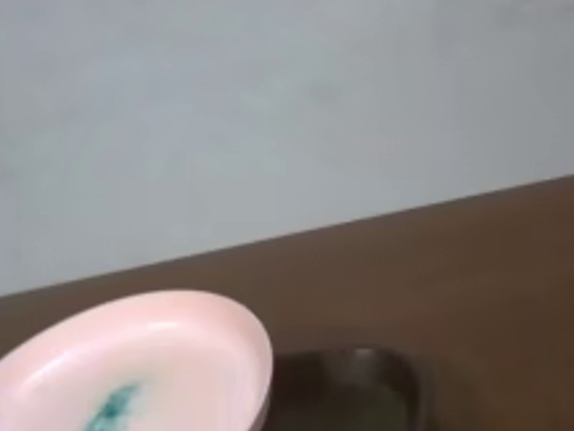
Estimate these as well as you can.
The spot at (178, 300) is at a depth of 501 millimetres.
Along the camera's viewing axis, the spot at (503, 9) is 573 millimetres out.
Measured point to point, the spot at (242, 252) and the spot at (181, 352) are 177 millimetres apart.
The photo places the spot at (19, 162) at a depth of 662 millimetres.
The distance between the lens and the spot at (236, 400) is 425 millimetres.
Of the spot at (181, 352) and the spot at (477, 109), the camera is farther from the spot at (477, 109).
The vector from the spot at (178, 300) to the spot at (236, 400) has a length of 95 millimetres.
